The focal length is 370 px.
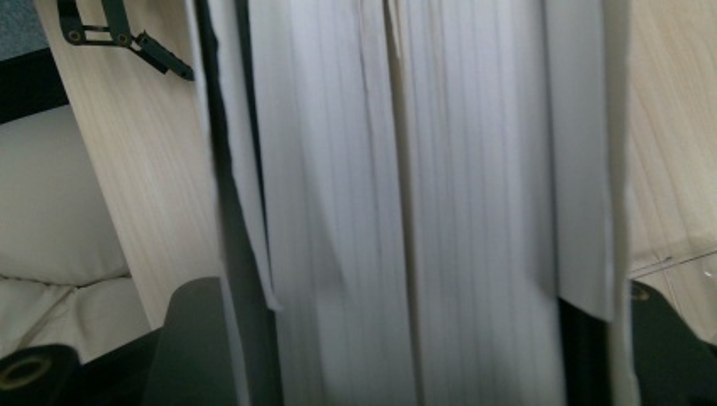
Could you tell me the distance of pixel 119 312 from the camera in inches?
13.77

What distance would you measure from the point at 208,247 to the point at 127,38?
137mm

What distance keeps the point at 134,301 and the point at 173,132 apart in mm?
204

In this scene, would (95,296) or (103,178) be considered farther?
(95,296)

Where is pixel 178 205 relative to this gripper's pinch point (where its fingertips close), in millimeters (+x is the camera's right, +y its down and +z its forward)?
(-134, -4, 143)

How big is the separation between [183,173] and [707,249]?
361mm

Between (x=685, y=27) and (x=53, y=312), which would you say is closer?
(x=685, y=27)

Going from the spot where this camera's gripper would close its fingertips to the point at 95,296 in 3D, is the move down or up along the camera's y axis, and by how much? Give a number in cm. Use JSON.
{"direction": "down", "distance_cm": 8.6}

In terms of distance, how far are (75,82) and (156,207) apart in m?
0.105

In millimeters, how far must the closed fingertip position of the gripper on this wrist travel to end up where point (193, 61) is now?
217

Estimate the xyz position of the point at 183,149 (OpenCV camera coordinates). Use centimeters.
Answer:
(-12.2, -3.7, 25.6)

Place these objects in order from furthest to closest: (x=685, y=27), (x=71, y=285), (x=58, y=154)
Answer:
(x=71, y=285), (x=58, y=154), (x=685, y=27)

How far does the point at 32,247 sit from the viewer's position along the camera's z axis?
1.096 ft

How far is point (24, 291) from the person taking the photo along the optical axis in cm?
33.5

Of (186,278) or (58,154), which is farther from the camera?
(58,154)

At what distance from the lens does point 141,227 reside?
25.6 cm

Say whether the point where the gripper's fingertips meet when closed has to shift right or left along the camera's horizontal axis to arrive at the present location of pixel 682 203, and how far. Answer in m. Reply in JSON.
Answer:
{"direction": "right", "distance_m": 0.210}

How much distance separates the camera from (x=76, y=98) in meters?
0.256

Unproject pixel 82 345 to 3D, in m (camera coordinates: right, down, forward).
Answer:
(-0.246, 0.128, 0.326)

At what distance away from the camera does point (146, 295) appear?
25.5 centimetres

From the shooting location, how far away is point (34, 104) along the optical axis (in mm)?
404

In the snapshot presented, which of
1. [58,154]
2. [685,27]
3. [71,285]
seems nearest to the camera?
[685,27]

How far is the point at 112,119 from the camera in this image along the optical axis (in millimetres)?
256

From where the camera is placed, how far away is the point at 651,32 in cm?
24.7

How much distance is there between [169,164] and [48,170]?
0.576ft

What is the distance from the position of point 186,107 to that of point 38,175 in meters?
0.196

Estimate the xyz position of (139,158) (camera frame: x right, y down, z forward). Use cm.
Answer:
(-15.3, -3.1, 25.6)
